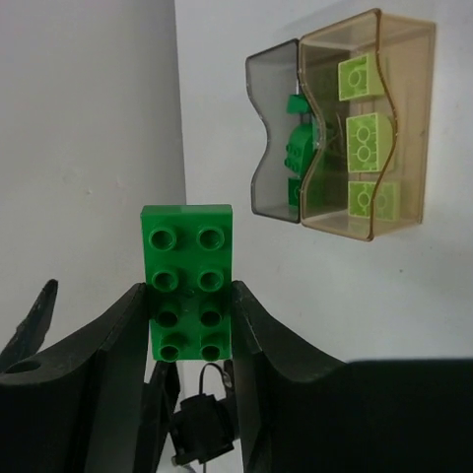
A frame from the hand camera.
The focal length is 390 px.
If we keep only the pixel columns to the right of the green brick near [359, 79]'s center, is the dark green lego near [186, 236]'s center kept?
no
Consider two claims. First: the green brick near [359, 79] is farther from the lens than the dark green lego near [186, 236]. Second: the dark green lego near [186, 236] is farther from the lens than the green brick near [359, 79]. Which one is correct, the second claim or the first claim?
the first claim
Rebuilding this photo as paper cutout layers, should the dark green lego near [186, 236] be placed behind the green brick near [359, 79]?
no
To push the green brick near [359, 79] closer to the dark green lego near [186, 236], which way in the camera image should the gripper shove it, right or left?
left
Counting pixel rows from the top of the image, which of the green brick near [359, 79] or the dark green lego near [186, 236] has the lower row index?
the green brick
